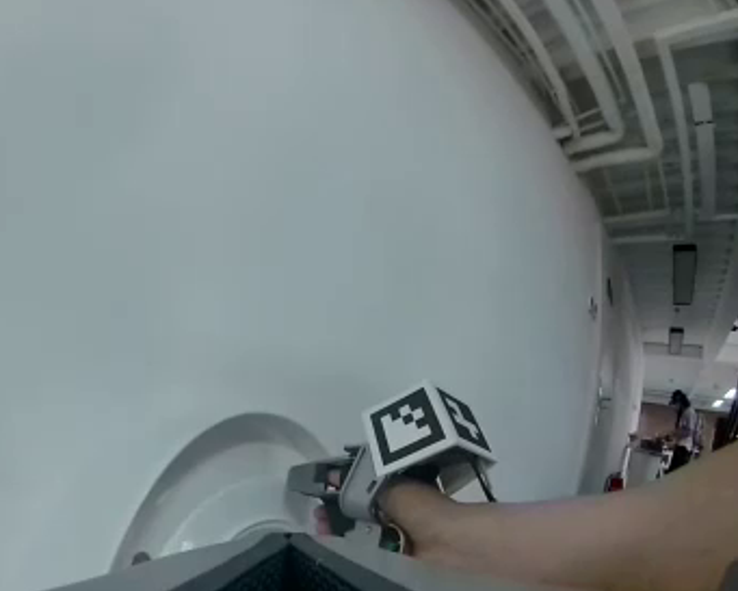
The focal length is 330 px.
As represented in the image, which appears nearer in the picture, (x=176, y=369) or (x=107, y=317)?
(x=107, y=317)

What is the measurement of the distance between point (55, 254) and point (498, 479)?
1179mm

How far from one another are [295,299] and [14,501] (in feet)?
1.511

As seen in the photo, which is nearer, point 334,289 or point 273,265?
point 273,265

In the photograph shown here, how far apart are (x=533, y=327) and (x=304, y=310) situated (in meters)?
0.912

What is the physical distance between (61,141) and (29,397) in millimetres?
316

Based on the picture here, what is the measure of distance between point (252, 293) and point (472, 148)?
80.1 centimetres

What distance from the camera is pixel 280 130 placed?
1.663 feet

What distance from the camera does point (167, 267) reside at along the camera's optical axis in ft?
1.179

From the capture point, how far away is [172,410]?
33.2cm

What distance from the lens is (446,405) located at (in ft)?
0.829

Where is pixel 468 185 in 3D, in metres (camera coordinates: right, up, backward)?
(0.265, 0.292, -0.888)

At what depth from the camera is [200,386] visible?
0.363m

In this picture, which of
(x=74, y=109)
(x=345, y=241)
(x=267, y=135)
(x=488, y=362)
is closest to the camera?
(x=74, y=109)

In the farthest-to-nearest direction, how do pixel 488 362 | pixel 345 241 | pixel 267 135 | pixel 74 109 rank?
1. pixel 488 362
2. pixel 345 241
3. pixel 267 135
4. pixel 74 109

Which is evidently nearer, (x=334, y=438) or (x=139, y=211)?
(x=139, y=211)

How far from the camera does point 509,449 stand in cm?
96.7

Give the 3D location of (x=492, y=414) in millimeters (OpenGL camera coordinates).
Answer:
(355, -316, -879)

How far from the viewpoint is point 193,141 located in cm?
40.6

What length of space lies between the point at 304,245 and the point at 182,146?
8.93 inches

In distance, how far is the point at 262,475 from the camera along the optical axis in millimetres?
352

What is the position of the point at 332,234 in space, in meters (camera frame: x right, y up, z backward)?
(-0.058, 0.101, -0.548)

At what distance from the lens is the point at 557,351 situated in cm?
130.0
